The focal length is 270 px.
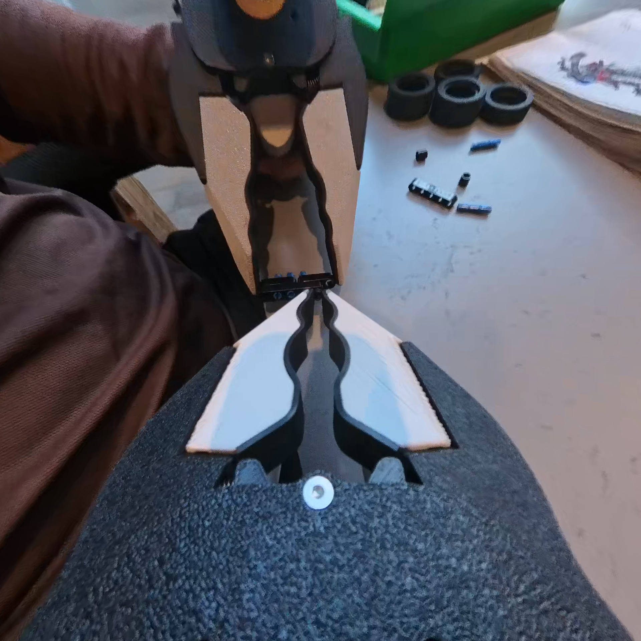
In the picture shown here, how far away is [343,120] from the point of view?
143mm

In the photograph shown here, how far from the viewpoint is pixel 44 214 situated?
0.582 ft

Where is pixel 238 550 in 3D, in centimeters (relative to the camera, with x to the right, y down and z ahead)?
(-1.3, 3.8, 4.4)

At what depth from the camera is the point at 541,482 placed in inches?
5.31

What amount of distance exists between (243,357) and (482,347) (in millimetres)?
147

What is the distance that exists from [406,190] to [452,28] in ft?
0.679

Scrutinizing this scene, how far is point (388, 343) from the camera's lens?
0.318 ft

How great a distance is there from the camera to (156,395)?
0.170m

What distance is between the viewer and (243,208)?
5.73 inches

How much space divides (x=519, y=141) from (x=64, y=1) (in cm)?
438.9

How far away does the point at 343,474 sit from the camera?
0.473 ft

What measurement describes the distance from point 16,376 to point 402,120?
1.125 ft

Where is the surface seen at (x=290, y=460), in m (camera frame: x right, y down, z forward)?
(-0.016, 0.078, 0.150)

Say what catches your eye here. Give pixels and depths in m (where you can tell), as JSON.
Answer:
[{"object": "brown sleeve", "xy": [69, 312], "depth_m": 0.149}, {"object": "small black pin", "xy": [317, 294]}, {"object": "green bin", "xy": [451, 34], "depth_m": 0.282}, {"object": "loose beam", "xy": [432, 192], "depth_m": 0.213}, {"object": "assembly", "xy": [294, 285], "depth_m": 0.161}, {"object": "booklet", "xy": [590, 69], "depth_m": 0.251}]

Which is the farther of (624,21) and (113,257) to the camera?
(624,21)

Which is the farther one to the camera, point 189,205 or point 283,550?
point 189,205

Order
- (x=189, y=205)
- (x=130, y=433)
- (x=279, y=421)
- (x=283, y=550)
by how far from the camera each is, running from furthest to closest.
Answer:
(x=189, y=205) → (x=130, y=433) → (x=279, y=421) → (x=283, y=550)

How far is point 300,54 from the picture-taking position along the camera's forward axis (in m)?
0.133
